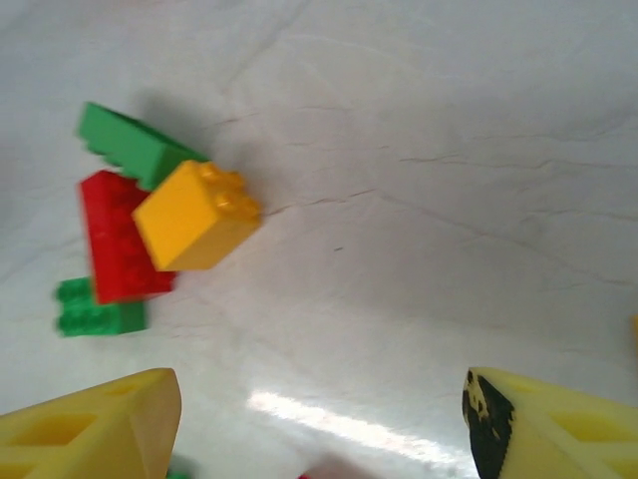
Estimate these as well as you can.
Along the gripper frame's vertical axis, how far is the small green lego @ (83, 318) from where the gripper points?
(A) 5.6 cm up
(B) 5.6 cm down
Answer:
(B)
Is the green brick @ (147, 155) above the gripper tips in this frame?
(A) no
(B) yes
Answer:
(B)
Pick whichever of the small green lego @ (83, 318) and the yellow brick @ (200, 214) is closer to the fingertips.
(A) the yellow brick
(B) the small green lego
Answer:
(A)
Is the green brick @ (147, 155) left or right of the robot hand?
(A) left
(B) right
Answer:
(A)
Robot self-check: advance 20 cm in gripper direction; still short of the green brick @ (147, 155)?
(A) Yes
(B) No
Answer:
(B)
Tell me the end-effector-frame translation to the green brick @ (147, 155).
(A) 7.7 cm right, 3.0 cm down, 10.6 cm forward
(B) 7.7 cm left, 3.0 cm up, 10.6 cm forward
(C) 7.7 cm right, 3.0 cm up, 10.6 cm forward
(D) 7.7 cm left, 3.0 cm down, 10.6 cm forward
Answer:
(B)
